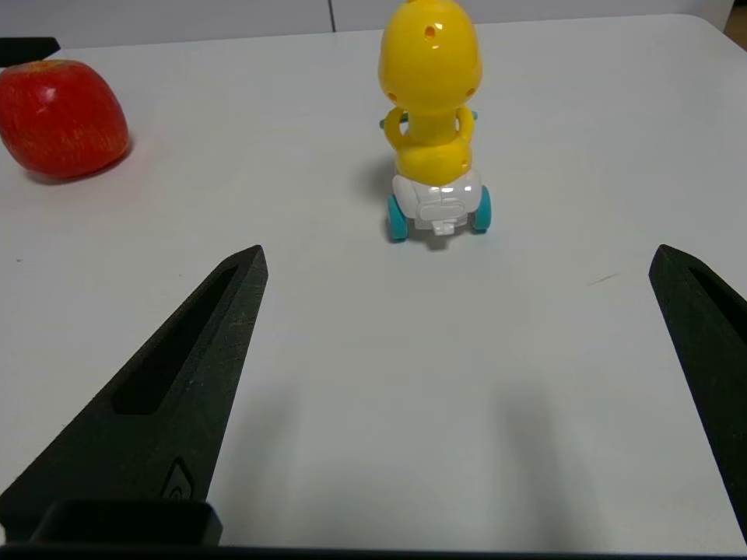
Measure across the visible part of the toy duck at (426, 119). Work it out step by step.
Physical span ≈ 5.2 cm
Opposite edges: (380, 122), (476, 116)
Apparent span = √((476 - 380)² + (122 - 116)²) = 96 px
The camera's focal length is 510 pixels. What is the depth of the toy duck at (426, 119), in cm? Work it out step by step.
Distance from the camera = focal length · physical span / apparent span = 510 · 5.2 / 96 = 27.6 cm
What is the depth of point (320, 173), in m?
0.35
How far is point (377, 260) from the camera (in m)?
0.28
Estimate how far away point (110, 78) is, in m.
0.50
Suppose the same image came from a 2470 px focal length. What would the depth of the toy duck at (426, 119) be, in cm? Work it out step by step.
Distance from the camera = focal length · physical span / apparent span = 2470 · 5.2 / 96 = 133.8 cm
